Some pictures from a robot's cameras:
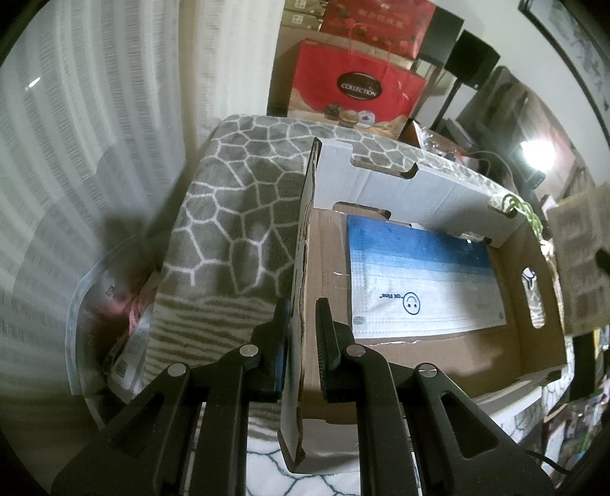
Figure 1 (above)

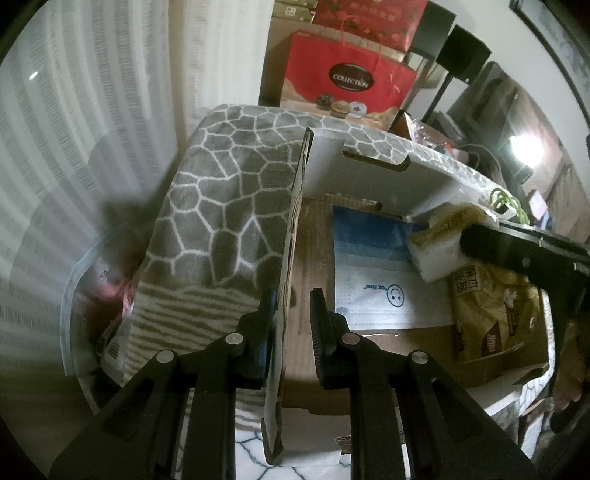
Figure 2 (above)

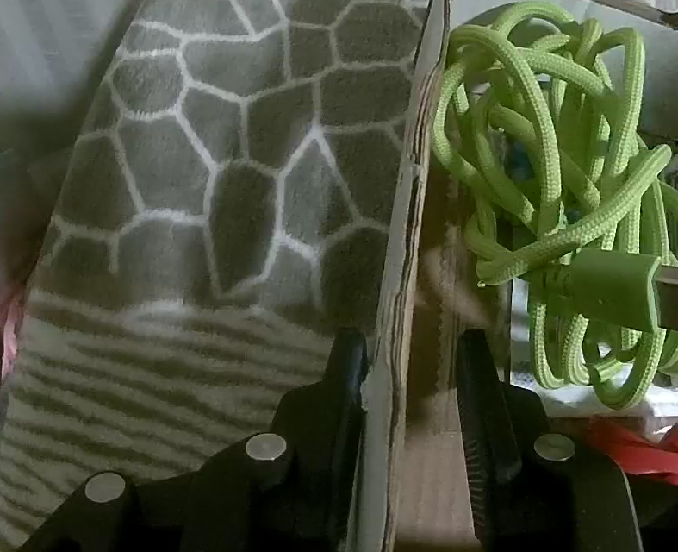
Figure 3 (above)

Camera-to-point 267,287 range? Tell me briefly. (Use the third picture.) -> Approximately 14.4 cm.
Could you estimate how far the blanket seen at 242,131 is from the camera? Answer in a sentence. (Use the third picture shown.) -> The camera is 16.0 cm from the blanket seen at 242,131.
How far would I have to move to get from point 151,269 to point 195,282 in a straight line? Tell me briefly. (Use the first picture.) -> About 35.6 cm apart.
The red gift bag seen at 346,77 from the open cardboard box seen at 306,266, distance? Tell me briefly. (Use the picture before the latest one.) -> approx 52.6 cm
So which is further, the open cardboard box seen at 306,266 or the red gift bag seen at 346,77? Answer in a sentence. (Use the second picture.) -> The farther one is the red gift bag.
